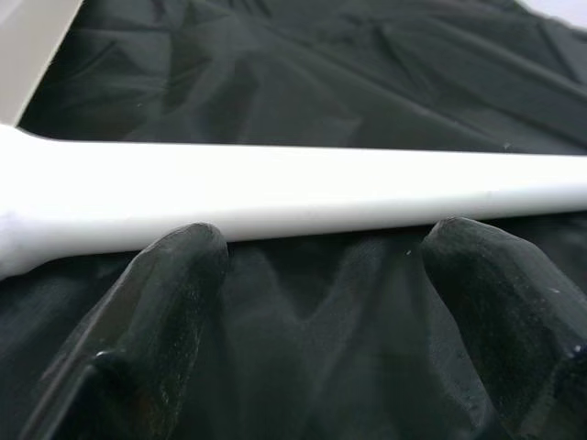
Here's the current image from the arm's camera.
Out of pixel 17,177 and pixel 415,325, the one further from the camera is pixel 415,325.
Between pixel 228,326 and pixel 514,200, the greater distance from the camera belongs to pixel 514,200.
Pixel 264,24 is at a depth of 328mm.
